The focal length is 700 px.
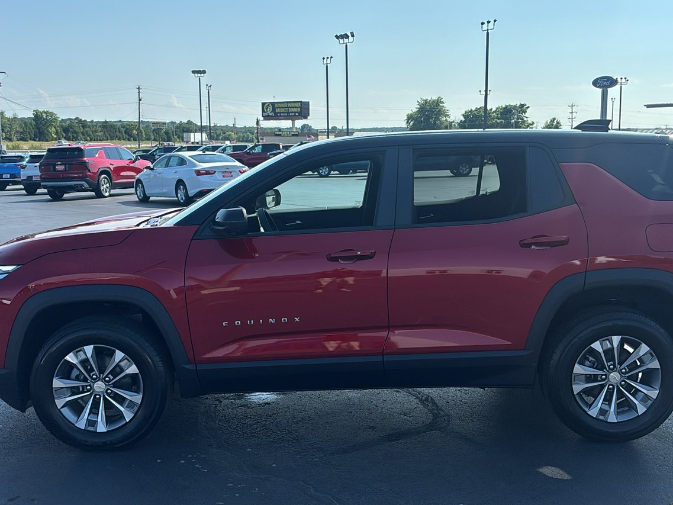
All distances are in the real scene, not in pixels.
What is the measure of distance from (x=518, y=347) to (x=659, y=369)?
856 millimetres

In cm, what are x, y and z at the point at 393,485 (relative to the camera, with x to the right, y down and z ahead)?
(30, 121, 363)

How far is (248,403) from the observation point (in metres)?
4.91

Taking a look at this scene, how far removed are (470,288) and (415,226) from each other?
47cm

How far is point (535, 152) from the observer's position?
13.8 feet

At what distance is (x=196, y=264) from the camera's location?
394 centimetres

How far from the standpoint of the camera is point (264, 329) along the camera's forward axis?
3.96 metres

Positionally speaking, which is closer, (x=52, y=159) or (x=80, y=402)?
(x=80, y=402)

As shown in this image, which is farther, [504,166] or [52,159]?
[52,159]

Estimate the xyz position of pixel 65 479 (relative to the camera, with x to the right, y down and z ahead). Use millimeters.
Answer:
(-1466, 1227, 3788)

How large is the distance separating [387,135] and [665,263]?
1778 millimetres

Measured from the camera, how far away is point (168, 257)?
3963 millimetres

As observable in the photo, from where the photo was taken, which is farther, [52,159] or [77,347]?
[52,159]

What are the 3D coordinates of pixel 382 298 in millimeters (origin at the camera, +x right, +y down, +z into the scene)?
(259, 255, 3921)

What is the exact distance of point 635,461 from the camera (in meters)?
3.92

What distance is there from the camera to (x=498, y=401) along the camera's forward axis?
4.90 metres

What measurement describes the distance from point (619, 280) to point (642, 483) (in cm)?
111

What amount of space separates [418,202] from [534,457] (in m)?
1.60

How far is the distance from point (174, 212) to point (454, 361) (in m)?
2.19

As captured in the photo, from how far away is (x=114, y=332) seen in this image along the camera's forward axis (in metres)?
4.01

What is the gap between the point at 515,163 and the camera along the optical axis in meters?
4.21
